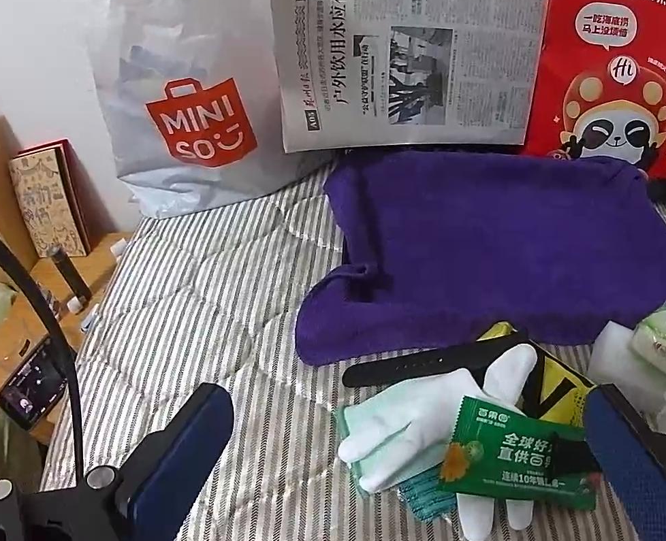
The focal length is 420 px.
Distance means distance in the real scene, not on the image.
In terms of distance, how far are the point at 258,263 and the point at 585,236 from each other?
32.9 centimetres

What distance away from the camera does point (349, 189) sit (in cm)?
39.5

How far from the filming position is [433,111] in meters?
0.403

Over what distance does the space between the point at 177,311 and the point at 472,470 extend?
0.279 m

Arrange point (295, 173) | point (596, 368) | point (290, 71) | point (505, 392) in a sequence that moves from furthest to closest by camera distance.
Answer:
point (295, 173) → point (290, 71) → point (596, 368) → point (505, 392)

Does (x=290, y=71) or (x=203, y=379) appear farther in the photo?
(x=290, y=71)

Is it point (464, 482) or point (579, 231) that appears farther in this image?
point (579, 231)

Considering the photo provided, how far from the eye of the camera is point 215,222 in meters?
0.438

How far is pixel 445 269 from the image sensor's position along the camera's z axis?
35.8 cm

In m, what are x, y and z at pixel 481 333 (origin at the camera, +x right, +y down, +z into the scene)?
(0.111, 0.048, 0.299)

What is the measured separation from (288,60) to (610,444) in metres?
0.379

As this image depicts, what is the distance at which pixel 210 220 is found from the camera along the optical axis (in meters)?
0.440

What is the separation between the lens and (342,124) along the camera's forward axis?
0.384 meters

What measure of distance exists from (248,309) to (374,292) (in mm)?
110

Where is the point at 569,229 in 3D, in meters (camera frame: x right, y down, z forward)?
(0.242, -0.043, 0.380)

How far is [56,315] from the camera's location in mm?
588

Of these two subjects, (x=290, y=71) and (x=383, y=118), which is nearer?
(x=290, y=71)

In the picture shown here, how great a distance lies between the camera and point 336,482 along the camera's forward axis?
0.250 metres

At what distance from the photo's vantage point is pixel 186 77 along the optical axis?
305mm

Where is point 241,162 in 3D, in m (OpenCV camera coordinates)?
(-0.093, -0.105, 0.401)

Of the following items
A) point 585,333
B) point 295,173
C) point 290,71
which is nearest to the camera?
point 585,333

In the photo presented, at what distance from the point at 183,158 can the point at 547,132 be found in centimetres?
38.8

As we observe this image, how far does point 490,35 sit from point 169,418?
44.5 centimetres
